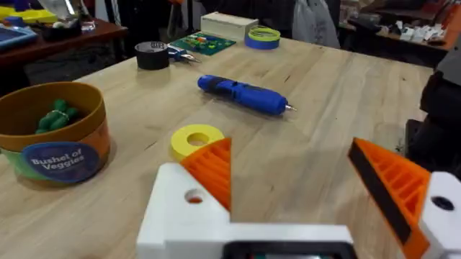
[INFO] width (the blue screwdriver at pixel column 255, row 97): 43 millimeters
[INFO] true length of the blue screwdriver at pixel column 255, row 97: 221 millimeters
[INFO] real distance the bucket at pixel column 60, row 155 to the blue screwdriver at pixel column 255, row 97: 344 millimeters
